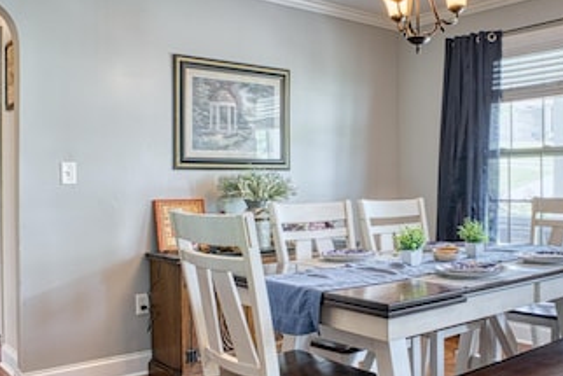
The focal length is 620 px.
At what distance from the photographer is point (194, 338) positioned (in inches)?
141

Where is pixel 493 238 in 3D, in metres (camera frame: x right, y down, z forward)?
(1.50, 0.36, 4.21)

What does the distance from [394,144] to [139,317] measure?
7.83 feet

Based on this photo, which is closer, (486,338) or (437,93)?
(486,338)

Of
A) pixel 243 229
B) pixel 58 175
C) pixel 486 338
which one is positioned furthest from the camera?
pixel 58 175

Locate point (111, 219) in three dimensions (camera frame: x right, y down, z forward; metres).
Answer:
(-0.95, 0.18, 3.82)

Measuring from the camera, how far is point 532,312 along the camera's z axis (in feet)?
9.65

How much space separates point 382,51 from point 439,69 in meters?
0.52

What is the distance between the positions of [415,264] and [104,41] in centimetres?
231

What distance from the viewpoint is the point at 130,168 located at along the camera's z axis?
3.87m

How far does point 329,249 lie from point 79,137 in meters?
1.59

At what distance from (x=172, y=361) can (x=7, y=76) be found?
1.94 m

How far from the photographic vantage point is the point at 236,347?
2021 millimetres

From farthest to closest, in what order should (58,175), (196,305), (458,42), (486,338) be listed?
(458,42) > (58,175) > (486,338) > (196,305)

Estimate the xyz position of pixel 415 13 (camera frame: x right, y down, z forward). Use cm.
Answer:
(66, -86, 299)

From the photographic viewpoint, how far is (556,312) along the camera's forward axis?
277cm

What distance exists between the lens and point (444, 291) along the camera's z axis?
6.52ft

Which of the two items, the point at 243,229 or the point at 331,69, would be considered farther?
the point at 331,69

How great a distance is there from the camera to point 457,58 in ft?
14.8

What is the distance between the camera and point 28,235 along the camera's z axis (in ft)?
11.8

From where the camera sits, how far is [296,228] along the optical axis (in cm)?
319

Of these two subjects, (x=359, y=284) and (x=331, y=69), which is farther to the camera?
(x=331, y=69)

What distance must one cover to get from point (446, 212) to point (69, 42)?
2700mm
